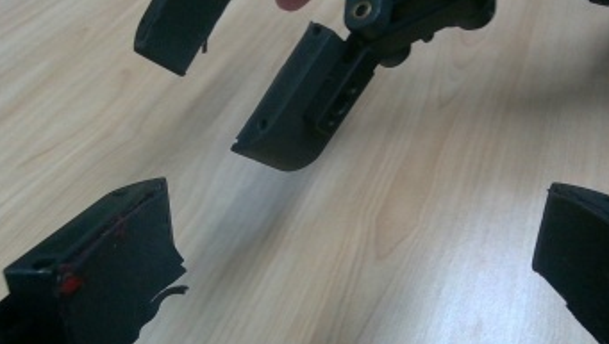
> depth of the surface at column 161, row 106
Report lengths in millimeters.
278 millimeters
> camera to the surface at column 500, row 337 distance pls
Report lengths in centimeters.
18.9 centimeters
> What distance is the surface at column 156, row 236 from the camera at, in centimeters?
8.1 centimeters
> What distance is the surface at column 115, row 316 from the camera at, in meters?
0.068 meters
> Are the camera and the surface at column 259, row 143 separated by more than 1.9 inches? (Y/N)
Y
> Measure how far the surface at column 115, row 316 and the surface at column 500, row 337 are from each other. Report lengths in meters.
0.189 meters
